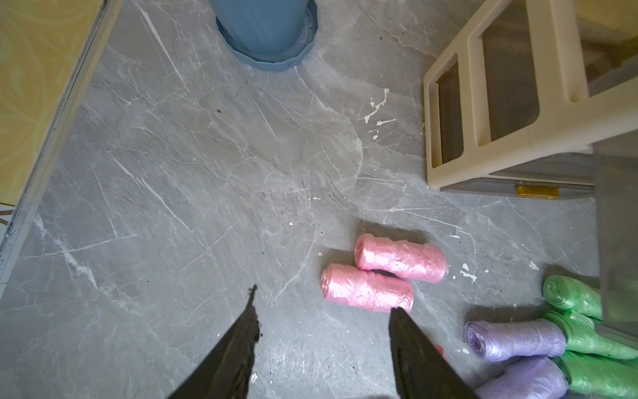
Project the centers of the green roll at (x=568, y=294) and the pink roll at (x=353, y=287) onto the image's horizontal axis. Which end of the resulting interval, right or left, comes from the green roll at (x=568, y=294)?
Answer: right
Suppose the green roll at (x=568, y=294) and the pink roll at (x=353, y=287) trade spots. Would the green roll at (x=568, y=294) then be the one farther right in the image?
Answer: no
